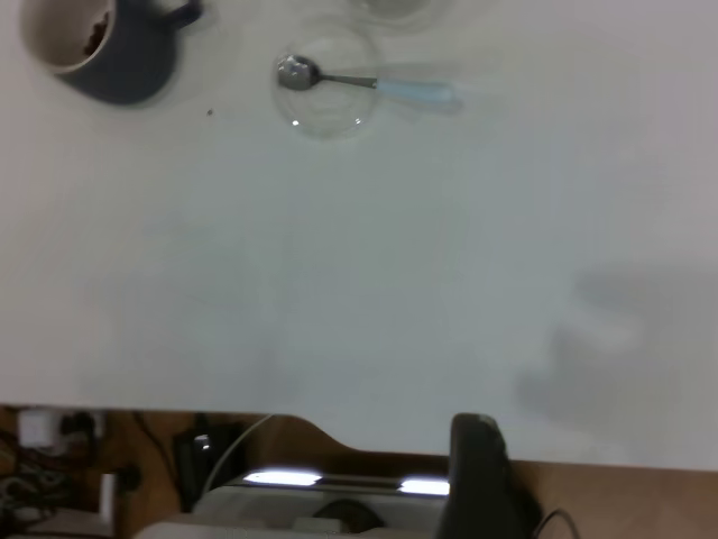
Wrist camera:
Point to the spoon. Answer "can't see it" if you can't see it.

(x=370, y=82)

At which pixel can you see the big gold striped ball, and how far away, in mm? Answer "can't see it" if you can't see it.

can't see it

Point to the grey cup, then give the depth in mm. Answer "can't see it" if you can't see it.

(x=107, y=56), 469 millimetres

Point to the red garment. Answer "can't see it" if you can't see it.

can't see it

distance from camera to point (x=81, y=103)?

Roughly 569 millimetres

